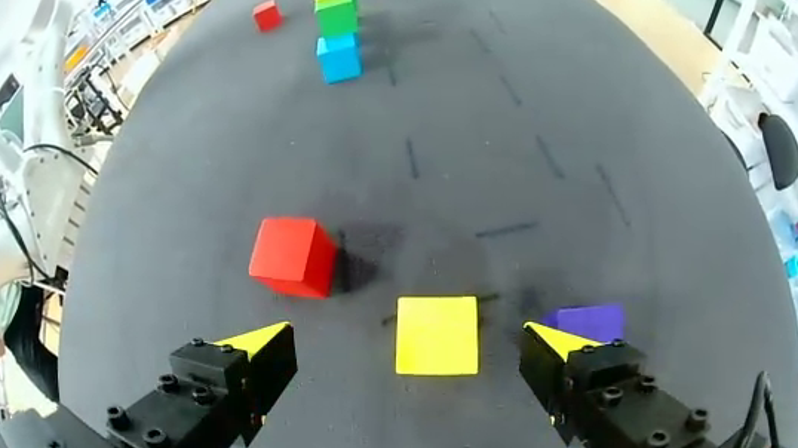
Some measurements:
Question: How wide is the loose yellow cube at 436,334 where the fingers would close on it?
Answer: 30 mm.

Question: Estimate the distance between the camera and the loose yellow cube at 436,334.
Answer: 110 mm.

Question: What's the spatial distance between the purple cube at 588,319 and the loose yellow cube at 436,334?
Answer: 60 mm.

